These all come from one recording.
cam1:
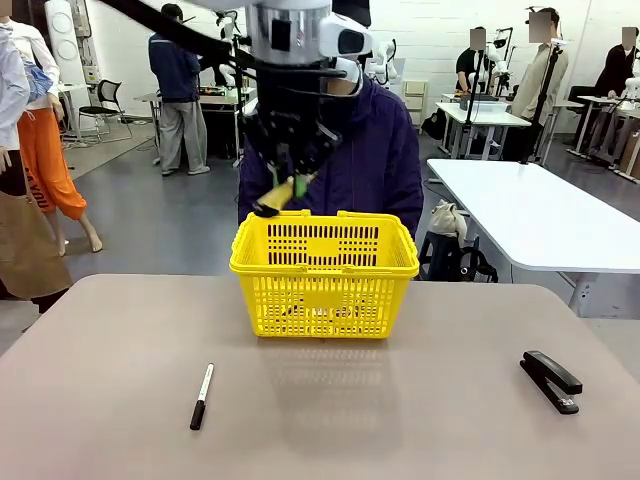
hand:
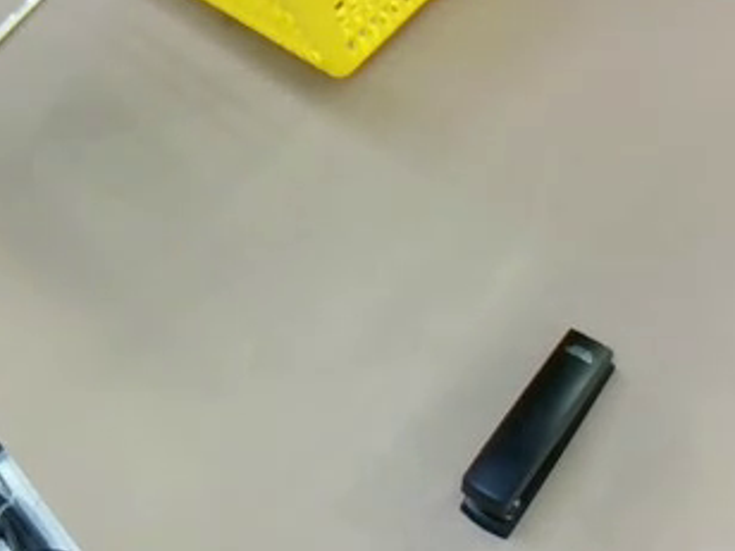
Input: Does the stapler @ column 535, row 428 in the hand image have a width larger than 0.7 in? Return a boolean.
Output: True
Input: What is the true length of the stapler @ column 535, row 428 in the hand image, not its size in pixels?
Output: Looks like 4.7 in.
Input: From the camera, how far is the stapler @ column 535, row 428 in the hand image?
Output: It's about 17.3 in away.
